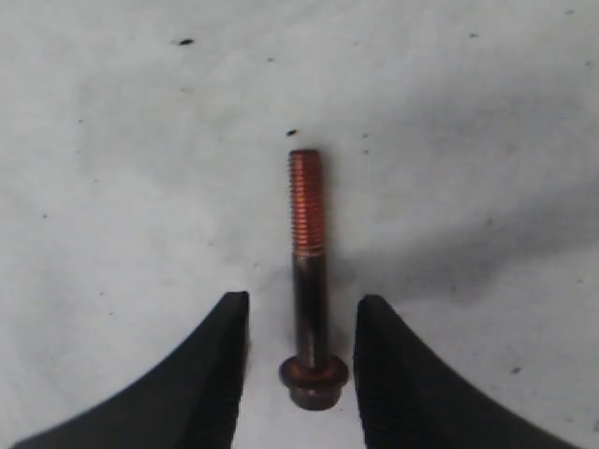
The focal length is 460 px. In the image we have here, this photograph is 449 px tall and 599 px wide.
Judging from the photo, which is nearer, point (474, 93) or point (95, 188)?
point (474, 93)

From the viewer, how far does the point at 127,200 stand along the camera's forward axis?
0.15 m

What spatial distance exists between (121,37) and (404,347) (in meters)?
0.12

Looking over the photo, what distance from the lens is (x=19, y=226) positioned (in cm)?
15.4

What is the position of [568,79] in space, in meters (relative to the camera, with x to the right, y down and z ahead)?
(0.070, -0.033, 0.123)

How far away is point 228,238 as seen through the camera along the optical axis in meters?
0.14

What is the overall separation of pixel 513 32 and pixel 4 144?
6.12 inches

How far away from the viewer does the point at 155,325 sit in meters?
0.15

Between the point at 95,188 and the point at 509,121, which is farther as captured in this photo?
the point at 95,188

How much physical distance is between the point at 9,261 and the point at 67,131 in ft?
0.17

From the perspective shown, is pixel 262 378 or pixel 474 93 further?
pixel 262 378

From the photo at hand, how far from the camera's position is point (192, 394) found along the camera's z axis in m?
0.07

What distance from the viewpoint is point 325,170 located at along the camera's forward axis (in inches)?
5.36

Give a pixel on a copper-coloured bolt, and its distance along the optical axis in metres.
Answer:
(309, 271), 0.135 metres

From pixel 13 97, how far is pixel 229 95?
0.07 m

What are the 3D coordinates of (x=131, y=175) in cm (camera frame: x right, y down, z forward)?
(-5.4, -0.9, 14.5)

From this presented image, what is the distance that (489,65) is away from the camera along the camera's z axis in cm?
12.5

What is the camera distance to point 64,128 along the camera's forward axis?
0.14 m
